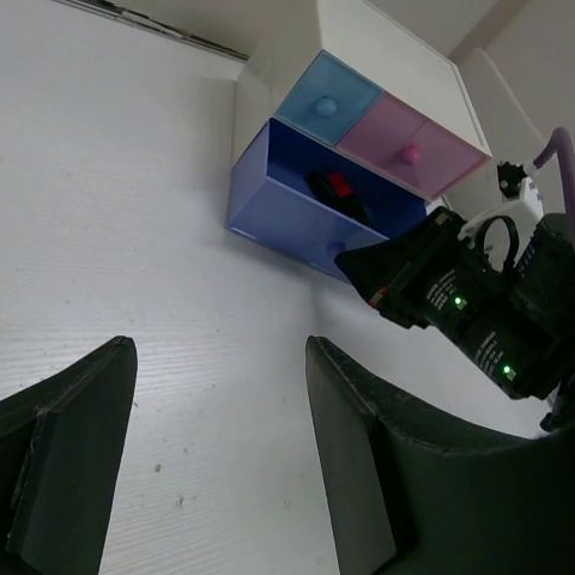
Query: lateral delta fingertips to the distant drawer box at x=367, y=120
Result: Best guess: 0.133m to the right.
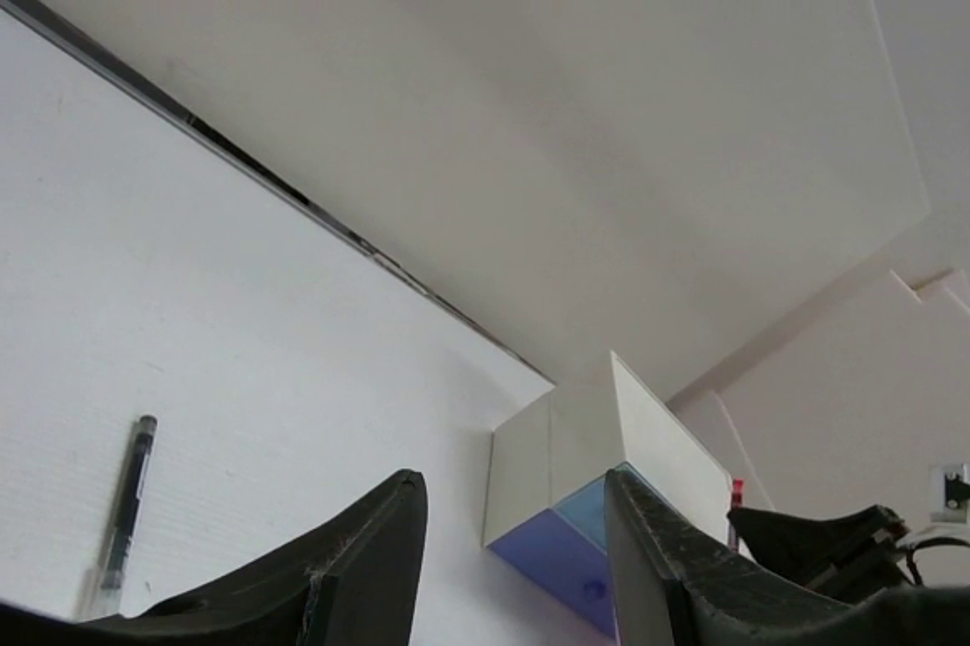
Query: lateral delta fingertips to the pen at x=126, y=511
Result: Best guess: 0.210m to the left.
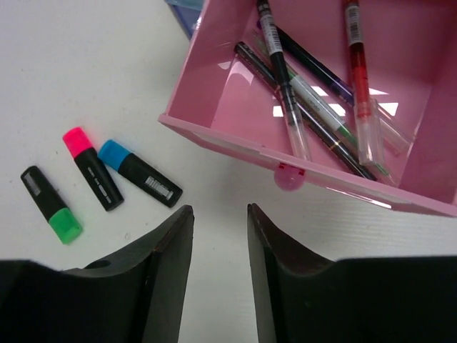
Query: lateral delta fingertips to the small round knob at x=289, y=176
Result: Best guess: 0.039m to the right.
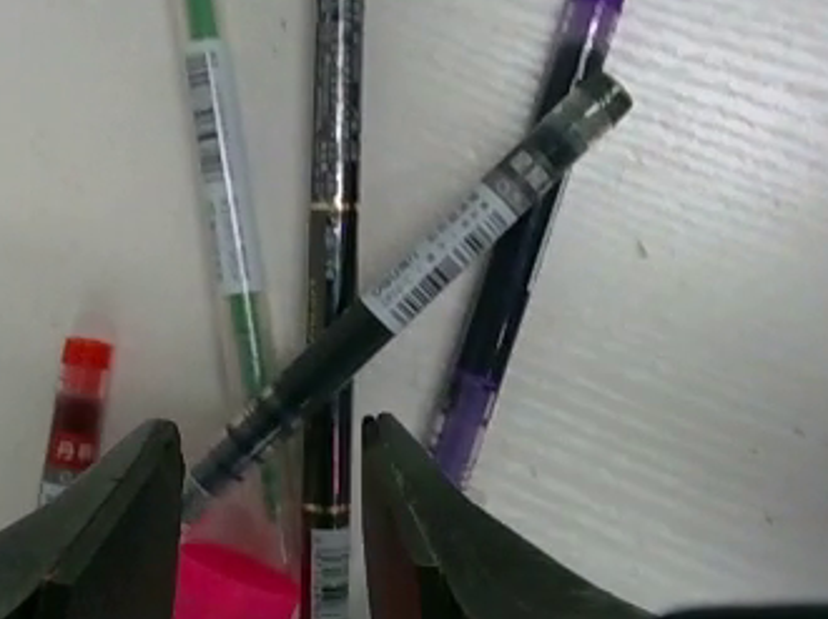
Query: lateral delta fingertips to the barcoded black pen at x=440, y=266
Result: Best guess: 0.029m to the right.
